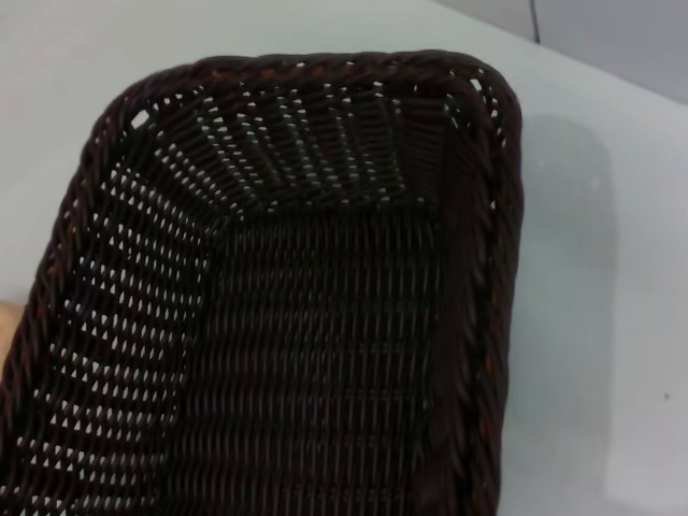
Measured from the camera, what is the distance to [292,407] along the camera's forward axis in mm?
345

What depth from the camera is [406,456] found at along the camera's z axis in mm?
318

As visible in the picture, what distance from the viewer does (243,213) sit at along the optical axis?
39.5cm

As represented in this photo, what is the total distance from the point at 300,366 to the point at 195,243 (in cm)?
10.0

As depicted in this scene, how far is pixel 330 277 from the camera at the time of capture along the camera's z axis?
1.206 feet

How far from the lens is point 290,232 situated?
386 mm

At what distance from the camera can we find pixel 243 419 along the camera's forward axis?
1.149 feet

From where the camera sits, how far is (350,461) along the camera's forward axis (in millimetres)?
325

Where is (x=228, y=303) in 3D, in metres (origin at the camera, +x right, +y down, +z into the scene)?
(-0.072, 0.026, 0.381)

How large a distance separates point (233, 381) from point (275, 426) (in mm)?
37

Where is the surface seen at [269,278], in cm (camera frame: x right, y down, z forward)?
(-4.8, 1.1, 37.9)

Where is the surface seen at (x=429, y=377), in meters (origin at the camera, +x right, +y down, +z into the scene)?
(0.039, 0.060, 0.329)

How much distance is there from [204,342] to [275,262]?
0.200 ft

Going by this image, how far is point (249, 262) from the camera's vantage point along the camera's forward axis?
0.387 m

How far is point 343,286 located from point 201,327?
0.088m

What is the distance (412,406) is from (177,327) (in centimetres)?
14.2

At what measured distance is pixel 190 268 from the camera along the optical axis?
38.3 centimetres

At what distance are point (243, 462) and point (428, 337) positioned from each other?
0.382ft
